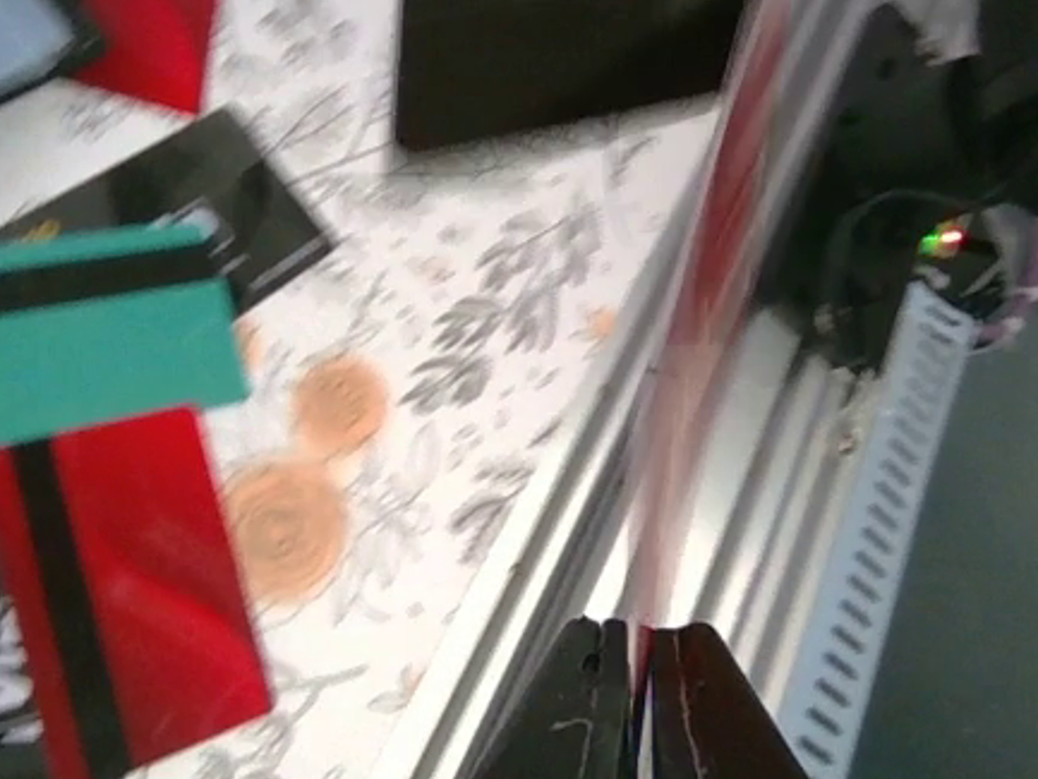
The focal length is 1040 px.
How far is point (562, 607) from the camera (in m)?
0.335
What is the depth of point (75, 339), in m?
0.269
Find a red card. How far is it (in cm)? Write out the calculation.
Position in the image: (99, 497)
Edges: (84, 431), (166, 756)
Size in the image = √((166 - 84)² + (756 - 431)²) = 335 px
Real size ≈ 8.4 cm
Distance from the camera = focal length · real size / size in the image = 1040 · 8.4 / 335 = 26.1 cm
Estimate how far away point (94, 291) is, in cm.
27.5
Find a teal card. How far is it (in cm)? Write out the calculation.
Position in the image: (49, 336)
Edges: (28, 242), (75, 428)
Size in the image = √((75 - 28)² + (428 - 242)²) = 192 px
Real size ≈ 5.0 cm
Distance from the camera = focal length · real size / size in the image = 1040 · 5.0 / 192 = 27.1 cm
